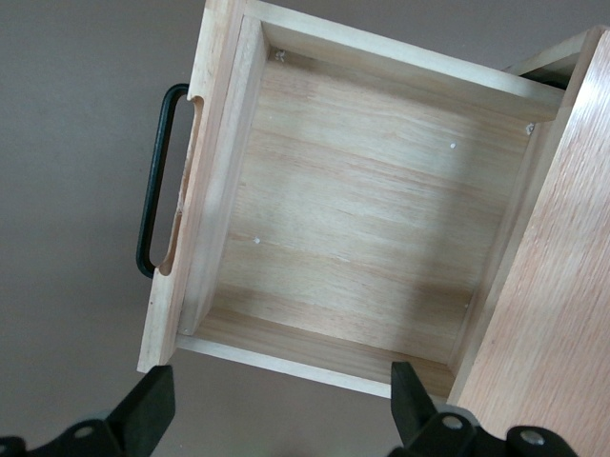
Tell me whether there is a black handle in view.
Yes, there is
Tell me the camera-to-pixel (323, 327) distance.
The z-distance from the camera to pixel (323, 327) is 39.6 cm.
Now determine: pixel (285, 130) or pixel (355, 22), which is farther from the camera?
Given pixel (285, 130) and pixel (355, 22), the farther one from the lens is pixel (355, 22).
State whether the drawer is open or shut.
Pulled open
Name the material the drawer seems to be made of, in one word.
Wood
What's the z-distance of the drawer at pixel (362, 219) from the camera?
The distance from the camera to the drawer at pixel (362, 219) is 37.1 cm.
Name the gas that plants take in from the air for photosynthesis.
Carbon dioxide
